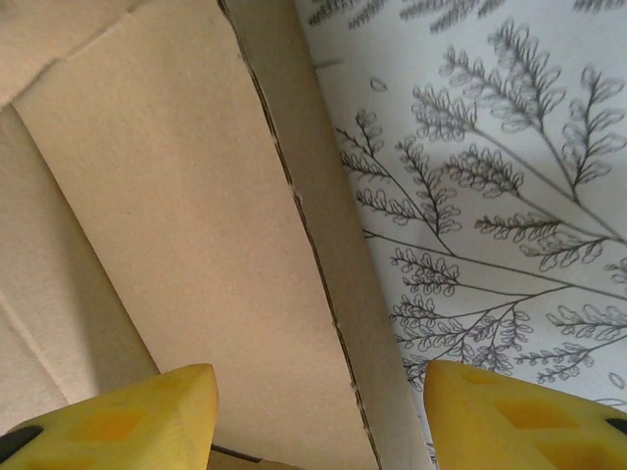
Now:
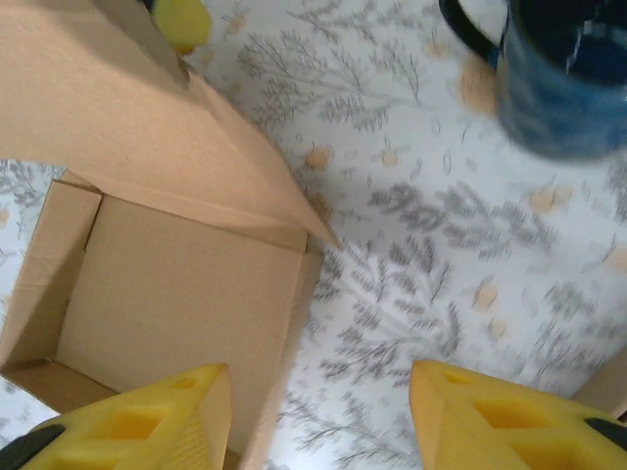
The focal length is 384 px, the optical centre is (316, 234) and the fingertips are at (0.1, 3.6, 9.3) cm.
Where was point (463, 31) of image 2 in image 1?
out of view
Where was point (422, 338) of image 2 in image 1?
[576, 283]
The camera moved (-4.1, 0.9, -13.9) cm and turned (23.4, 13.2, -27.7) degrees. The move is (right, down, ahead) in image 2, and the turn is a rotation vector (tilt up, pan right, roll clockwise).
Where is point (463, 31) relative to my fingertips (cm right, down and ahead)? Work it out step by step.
In image 1: out of view, so can't triangulate
Depth by eye ≈ 20.4 cm
Right of the camera = (x − centre x) × depth / focal length = (463 − 316) × 20.4 / 384 = 7.8 cm
Down from the camera = (y − centre y) × depth / focal length = (31 − 234) × 20.4 / 384 = -10.8 cm
From the fingertips = (right, down, depth) − fingertips = (7.8, -10.8, 20.4) − (0.1, 3.6, 9.3) = (7.7, -14.4, 11.1) cm
If I closed now, would that point be between the fingertips? no
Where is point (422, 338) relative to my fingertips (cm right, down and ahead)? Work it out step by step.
In image 1: (576, 283)
Lens distortion: small
Corrected for the turn = (576, 283) rotated by (-23.4, -13.2, 27.7) degrees = (410, 552)
Shift in y = 552 − 338 = 214 px
Pixels from centre = 552 − 234 = 318 px
Depth = (focal length × move down − pixels from centre × move ahead) / shift = (384 × 0.9 − 318 × (-13.9)) / 214 = (345.6 − (-4420.2)) / 214 = 4765.8 / 214 = 22.3 cm
Right of the camera = (x − centre x) × depth / focal length = (422 − 316) × 22.3 / 384 = 6.2 cm
Down from the camera = (y − centre y) × depth / focal length = (338 − 234) × 22.3 / 384 = 6.0 cm
From the fingertips = (right, down, depth) − fingertips = (6.2, 6.0, 22.3) − (0.1, 3.6, 9.3) = (6.1, 2.4, 13.0) cm
If I closed now, would that point be between the fingertips? no
